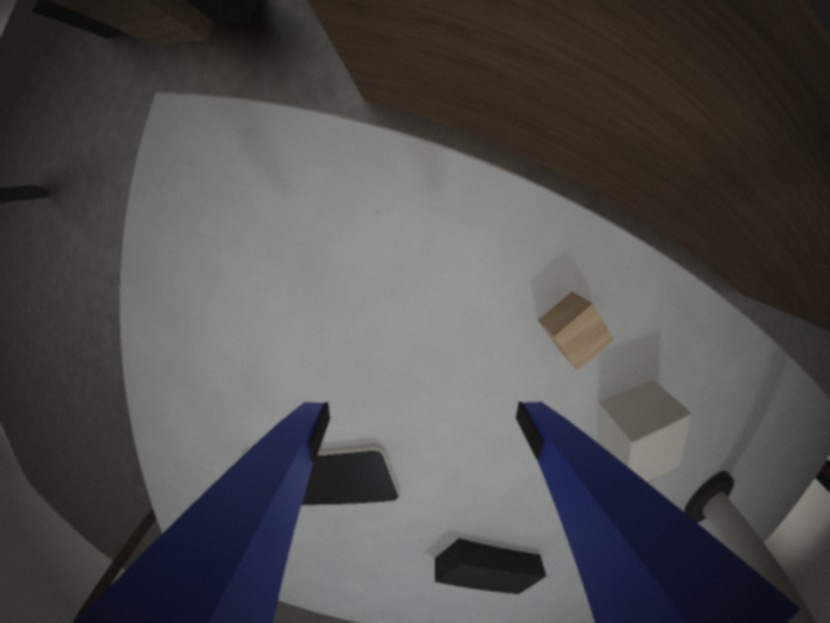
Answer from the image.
**In this picture, the block at <576, 330> is left of the gripper or right? Reply in plain English.**
Right, I think.

**Shift the hand to face the cube at <645, 428>: how much over and up or down (cm)? Reply in plain English.**
16.7 centimetres right and 6.1 centimetres down.

**Sighting down the gripper, is the surface at <435, 426> within 4 centimetres of that line? Answer yes or no.**
no

**In the image seen by the wrist camera, must the arm shift upward or downward to aim at the phone at <352, 476>? Reply in plain English.**
It's down.

**what correction lines the end effector up with the surface at <234, 451>? horizontal and vertical
Measure in cm. Reply in plain English.**
17.9 centimetres left and 13.0 centimetres down in the end effector's frame.

